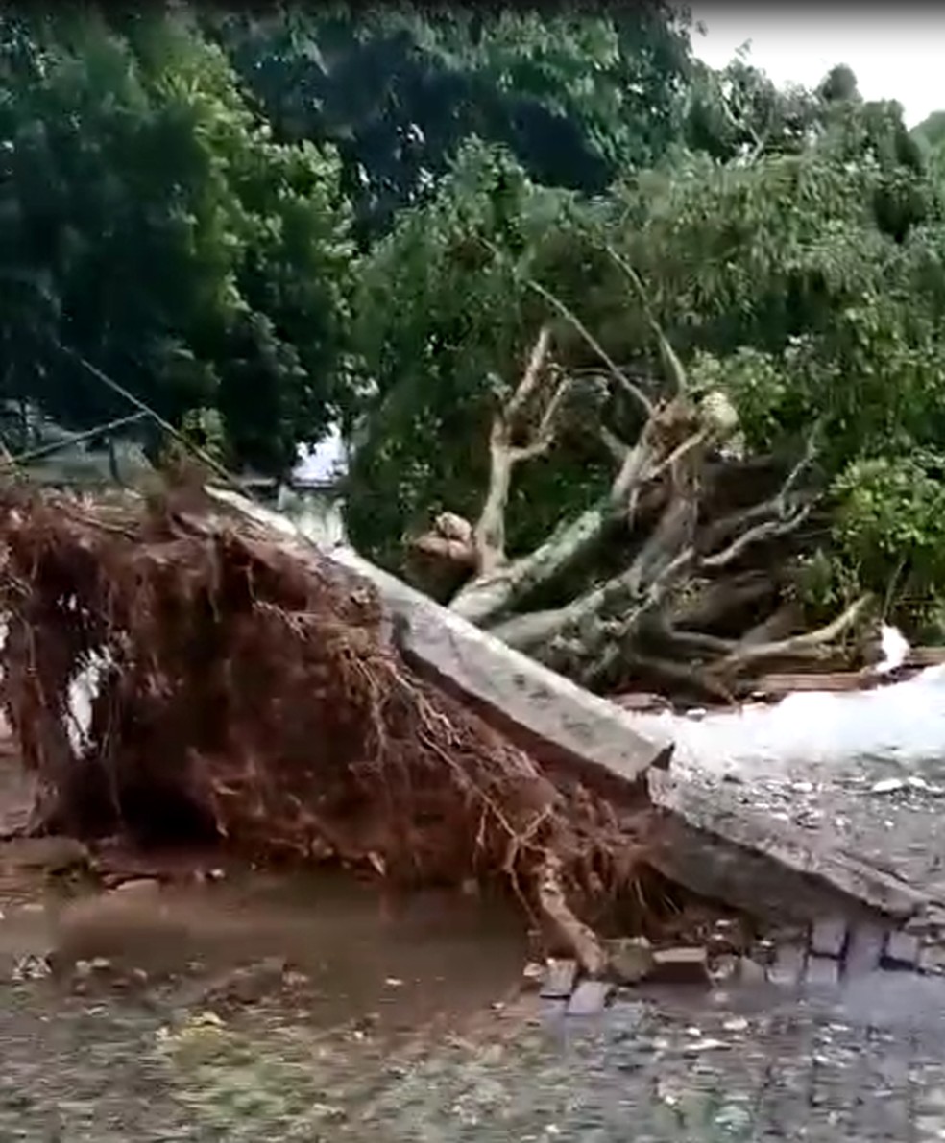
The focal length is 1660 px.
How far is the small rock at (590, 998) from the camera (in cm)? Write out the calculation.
Edges: (566, 1015), (614, 987)
True span ≈ 17.2 cm
Span in pixels = sqrt((614 - 566)^2 + (1015 - 987)^2) = 56 px
Distance from the camera = focal length * true span / span in pixels = 1660 * 17.2 / 56 = 509.9 cm
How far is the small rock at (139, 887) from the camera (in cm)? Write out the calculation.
Edges: (113, 890), (160, 888)
True span ≈ 17.6 cm
Span in pixels = sqrt((160 - 113)^2 + (890 - 888)^2) = 47 px
Distance from the camera = focal length * true span / span in pixels = 1660 * 17.6 / 47 = 621.6 cm
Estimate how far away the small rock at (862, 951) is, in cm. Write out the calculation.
Edges: (869, 924), (858, 976)
True span ≈ 17.9 cm
Span in pixels = sqrt((869 - 858)^2 + (976 - 924)^2) = 53 px
Distance from the camera = focal length * true span / span in pixels = 1660 * 17.9 / 53 = 560.6 cm
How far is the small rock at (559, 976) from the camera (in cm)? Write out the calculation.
Edges: (559, 958), (559, 999)
True span ≈ 13.1 cm
Span in pixels = 999 - 958 = 41 px
Distance from the camera = focal length * true span / span in pixels = 1660 * 13.1 / 41 = 530.4 cm
